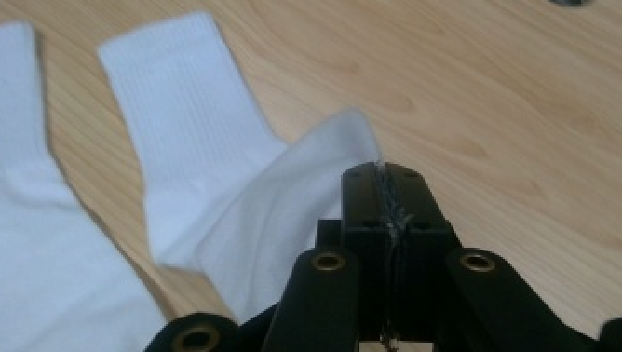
(1) Looking at this photo, what's the depth of pixel (386,13)? Answer in millimeters. A rough figure will do.
Solution: Approx. 272 mm.
(2) How far is pixel (103,21) from me, looking through this camera? Answer in millimeters. A rough figure will do.
Solution: Approx. 267 mm.
(3) Estimate the camera's range to the sock @ (224,181). Answer in millimeters. A rough figure will do.
Solution: Approx. 220 mm.
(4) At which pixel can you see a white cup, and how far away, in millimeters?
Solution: Can't see any white cup.
